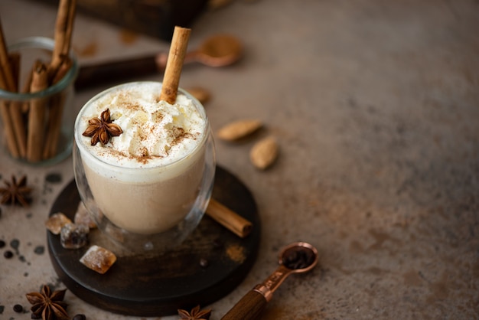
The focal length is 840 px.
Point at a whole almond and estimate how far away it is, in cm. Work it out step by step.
Pixel: (239, 129)
Opposite edges: (217, 135), (262, 123)
Size in the image = √((262 - 217)² + (135 - 123)²) = 47 px
Physical size ≈ 3.2 cm
Distance = focal length × physical size / size in the image = 840 × 3.2 / 47 = 57.2 cm
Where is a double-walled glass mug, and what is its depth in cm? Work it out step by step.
Pixel: (144, 180)
Opposite edges: (116, 86), (167, 249)
Size in the image = √((167 - 116)² + (249 - 86)²) = 171 px
Physical size ≈ 9.4 cm
Distance = focal length × physical size / size in the image = 840 × 9.4 / 171 = 46.2 cm
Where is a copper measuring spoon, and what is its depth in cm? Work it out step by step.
Pixel: (158, 62)
Opposite edges: (76, 79), (242, 47)
Size in the image = √((242 - 76)² + (79 - 47)²) = 169 px
Physical size ≈ 12.6 cm
Distance = focal length × physical size / size in the image = 840 × 12.6 / 169 = 62.6 cm
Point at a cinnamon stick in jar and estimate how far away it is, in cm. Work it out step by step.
Pixel: (17, 109)
Opposite edges: (12, 52), (21, 157)
Size in the image = √((21 - 12)² + (157 - 52)²) = 105 px
Physical size ≈ 6.8 cm
Distance = focal length × physical size / size in the image = 840 × 6.8 / 105 = 54.4 cm
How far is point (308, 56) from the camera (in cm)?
67.0
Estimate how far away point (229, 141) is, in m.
0.586
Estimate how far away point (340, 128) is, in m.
0.604
